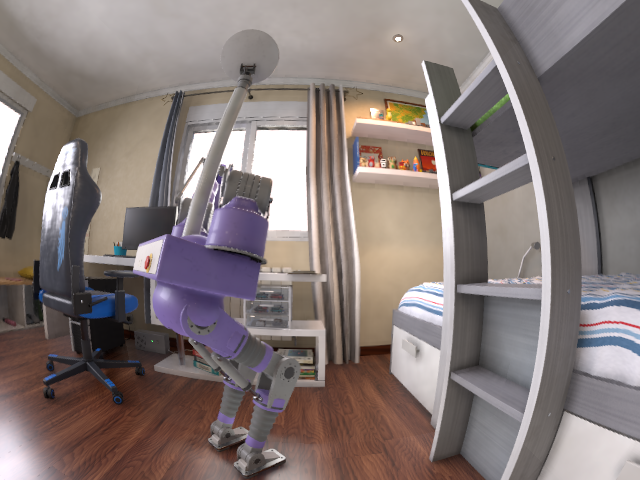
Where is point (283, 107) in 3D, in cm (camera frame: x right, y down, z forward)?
(-34.3, -124.6, 220.6)

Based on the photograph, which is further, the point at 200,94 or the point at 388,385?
the point at 200,94

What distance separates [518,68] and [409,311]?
1308 millimetres

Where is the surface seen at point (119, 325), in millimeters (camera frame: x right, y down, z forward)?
(-1638, 699, 1595)

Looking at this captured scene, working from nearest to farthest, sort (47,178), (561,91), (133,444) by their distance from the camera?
1. (561,91)
2. (133,444)
3. (47,178)

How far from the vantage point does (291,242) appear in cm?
207.2

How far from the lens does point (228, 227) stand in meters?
0.551

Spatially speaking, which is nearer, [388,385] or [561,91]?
[561,91]

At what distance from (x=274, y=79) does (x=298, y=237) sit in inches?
63.36

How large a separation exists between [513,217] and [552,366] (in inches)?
68.59

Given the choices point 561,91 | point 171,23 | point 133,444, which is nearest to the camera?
point 561,91

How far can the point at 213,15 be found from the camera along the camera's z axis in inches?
52.99

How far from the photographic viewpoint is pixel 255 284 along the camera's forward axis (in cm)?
63.5

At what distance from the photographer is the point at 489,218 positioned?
1.957 metres

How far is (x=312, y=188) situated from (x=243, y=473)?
1.837 m

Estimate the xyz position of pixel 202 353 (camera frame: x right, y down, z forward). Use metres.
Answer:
(-0.393, 0.380, 0.750)

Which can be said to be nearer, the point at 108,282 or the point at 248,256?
the point at 248,256

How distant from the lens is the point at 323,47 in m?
1.813

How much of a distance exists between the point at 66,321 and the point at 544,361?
2.991 meters

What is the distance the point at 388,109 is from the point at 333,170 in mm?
778

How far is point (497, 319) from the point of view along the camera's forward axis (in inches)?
24.76

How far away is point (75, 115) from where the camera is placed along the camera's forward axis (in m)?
2.008

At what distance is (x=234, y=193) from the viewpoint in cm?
58.9
